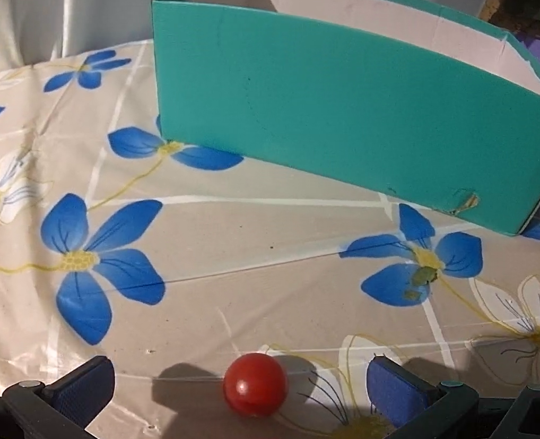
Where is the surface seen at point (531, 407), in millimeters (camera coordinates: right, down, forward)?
(65, 43, 73)

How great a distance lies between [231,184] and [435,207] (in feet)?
0.47

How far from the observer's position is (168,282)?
7.94 inches

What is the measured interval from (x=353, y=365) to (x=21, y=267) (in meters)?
0.19

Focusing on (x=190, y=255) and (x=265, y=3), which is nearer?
(x=190, y=255)

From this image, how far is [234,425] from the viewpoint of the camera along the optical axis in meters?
0.15

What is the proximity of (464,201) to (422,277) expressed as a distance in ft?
0.24

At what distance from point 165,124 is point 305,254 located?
0.481ft

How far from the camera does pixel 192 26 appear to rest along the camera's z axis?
22.6cm

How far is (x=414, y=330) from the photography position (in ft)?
0.64

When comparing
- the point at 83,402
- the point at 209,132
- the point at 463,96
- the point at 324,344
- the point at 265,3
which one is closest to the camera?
the point at 83,402

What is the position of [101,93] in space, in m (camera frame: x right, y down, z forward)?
(-0.158, -0.125, 0.344)

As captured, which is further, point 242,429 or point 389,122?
point 389,122

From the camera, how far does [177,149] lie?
28.5 centimetres

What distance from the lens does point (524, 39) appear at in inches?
16.46

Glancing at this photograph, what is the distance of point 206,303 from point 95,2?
0.40 m

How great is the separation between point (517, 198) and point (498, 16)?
33.0 cm

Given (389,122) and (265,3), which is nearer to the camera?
(389,122)

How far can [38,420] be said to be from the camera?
0.07m

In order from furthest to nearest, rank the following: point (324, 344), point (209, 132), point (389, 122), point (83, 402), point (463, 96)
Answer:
point (209, 132), point (389, 122), point (463, 96), point (324, 344), point (83, 402)

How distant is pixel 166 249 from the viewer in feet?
0.71

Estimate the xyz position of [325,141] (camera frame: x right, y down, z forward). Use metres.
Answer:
(0.037, -0.052, 0.259)

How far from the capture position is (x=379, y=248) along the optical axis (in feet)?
0.77
